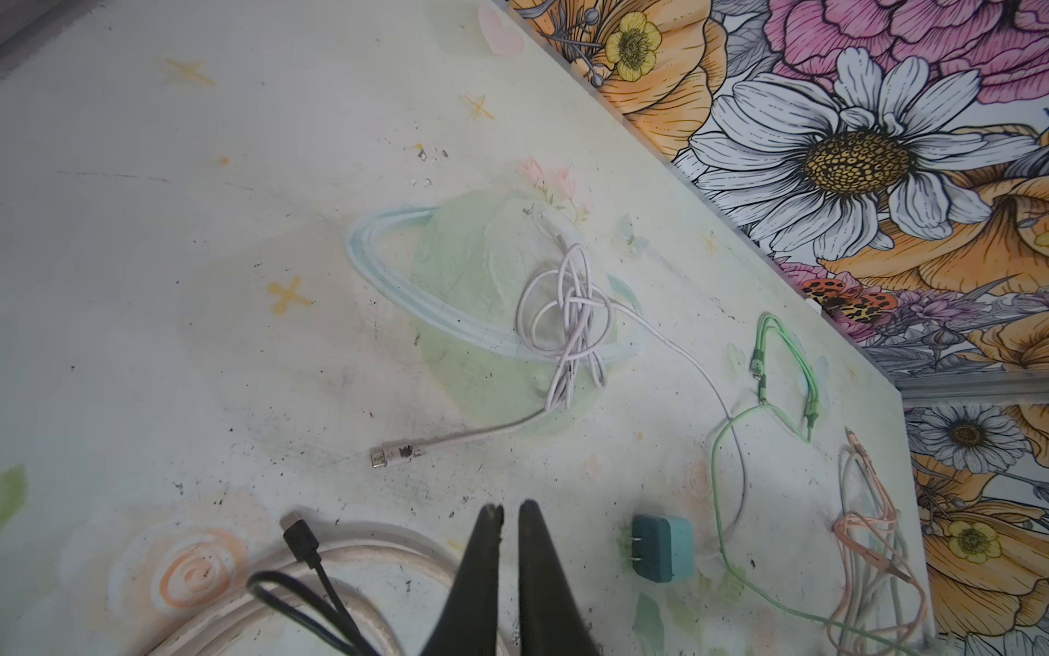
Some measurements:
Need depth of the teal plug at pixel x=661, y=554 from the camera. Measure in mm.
279 mm
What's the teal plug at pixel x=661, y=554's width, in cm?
4.9 cm
